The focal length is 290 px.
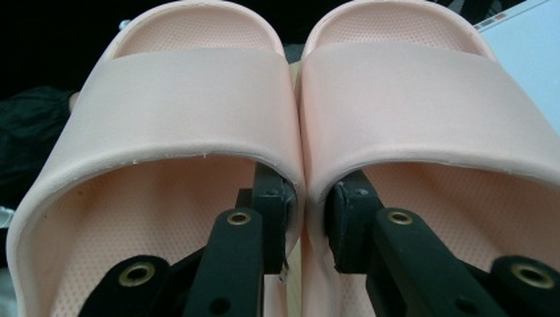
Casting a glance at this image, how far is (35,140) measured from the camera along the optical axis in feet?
1.09

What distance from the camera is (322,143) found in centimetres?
8.9

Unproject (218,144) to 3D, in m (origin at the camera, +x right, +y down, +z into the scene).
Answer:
(-0.017, -0.004, 0.079)

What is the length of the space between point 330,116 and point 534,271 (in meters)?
0.06

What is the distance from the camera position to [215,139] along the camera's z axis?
8.0 centimetres

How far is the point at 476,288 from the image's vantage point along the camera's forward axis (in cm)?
4.6

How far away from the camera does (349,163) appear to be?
7.8 cm

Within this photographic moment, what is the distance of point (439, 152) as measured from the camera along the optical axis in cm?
7.5

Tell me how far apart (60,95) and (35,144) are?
6.5cm

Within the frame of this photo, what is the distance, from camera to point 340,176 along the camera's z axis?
0.08 meters

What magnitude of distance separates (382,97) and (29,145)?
40.5 cm

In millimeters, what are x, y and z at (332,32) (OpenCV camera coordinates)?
(28, -67, 153)

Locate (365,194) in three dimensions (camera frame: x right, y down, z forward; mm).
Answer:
(22, 9, 72)

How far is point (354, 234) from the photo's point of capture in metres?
0.07

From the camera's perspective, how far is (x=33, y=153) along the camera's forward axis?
0.34 meters

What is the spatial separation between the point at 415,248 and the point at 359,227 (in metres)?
0.02
